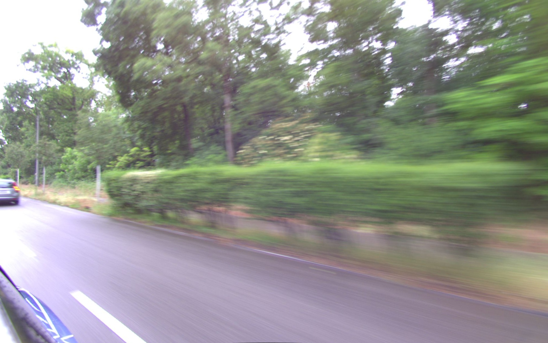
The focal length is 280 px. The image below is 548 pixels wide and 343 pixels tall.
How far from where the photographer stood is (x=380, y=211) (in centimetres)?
439

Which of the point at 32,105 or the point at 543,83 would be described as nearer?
the point at 543,83

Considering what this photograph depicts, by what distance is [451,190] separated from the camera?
381 cm

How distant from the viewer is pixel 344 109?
14.8m

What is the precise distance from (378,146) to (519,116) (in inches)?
221

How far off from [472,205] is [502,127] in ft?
18.6

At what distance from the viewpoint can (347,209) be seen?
4782mm

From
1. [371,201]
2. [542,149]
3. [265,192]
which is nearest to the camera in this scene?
[371,201]

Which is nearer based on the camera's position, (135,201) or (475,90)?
(475,90)

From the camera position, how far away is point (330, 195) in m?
4.96

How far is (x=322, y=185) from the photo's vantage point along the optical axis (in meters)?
5.03

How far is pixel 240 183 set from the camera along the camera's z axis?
21.0ft

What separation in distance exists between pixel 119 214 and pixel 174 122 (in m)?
12.1

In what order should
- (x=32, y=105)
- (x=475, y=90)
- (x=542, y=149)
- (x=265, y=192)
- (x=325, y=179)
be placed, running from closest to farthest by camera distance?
(x=325, y=179), (x=265, y=192), (x=475, y=90), (x=542, y=149), (x=32, y=105)

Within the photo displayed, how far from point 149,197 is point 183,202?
1.86 m

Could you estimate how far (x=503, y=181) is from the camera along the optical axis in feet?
11.4

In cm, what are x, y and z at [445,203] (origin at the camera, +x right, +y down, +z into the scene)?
(237, 42, 383)

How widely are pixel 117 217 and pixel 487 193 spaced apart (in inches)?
462

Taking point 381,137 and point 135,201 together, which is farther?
point 381,137

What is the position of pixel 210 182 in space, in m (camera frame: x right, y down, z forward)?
(-1.49, 0.28, 7.10)

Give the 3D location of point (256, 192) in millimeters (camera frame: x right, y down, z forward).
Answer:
(-274, 446, 6003)

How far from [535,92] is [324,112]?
386 inches

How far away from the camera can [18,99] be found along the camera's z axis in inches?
1850
